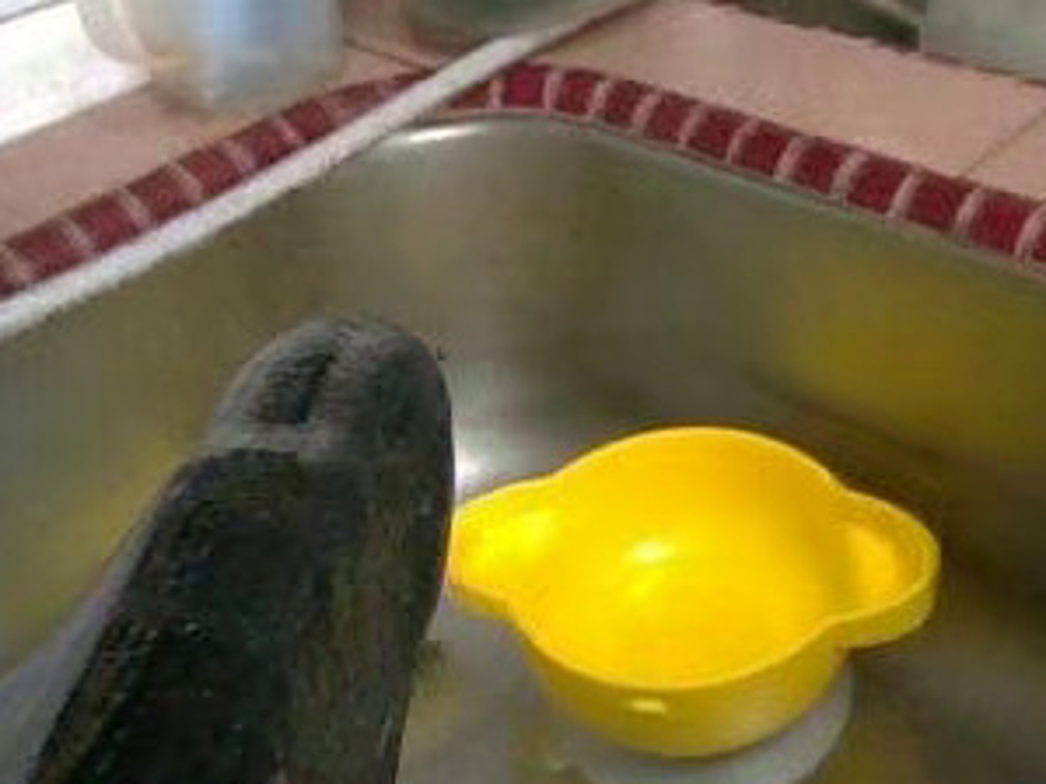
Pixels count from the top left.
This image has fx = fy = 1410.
Could you tell me the width of the yellow bowl, in inches? Format: JSON
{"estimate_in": 4.1}
Checking: how far is the yellow bowl from my camera right now, in inches? Format: JSON
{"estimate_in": 16.7}
